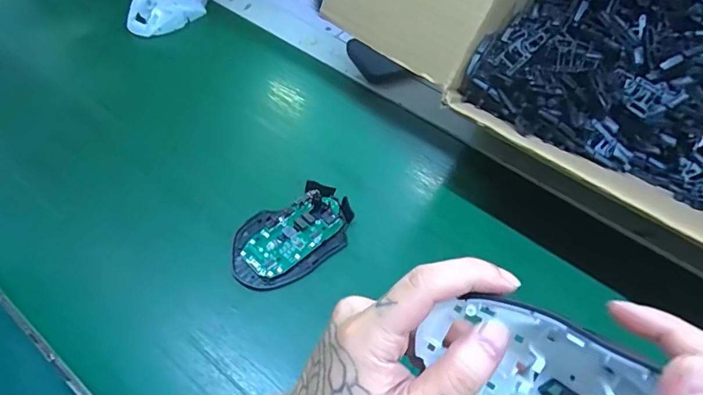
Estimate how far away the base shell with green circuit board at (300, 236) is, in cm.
41.1
